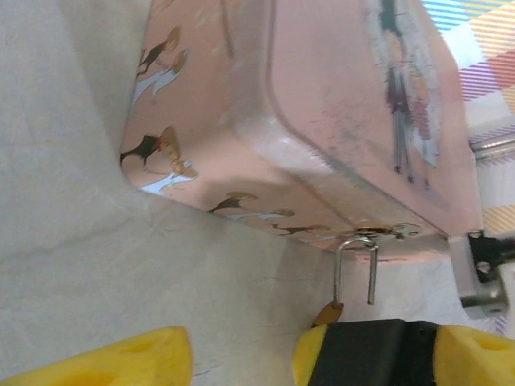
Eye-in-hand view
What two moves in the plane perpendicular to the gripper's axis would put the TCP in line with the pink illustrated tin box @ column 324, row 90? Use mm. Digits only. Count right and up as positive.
[+5, +46]

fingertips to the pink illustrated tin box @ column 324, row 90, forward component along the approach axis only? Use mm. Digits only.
77

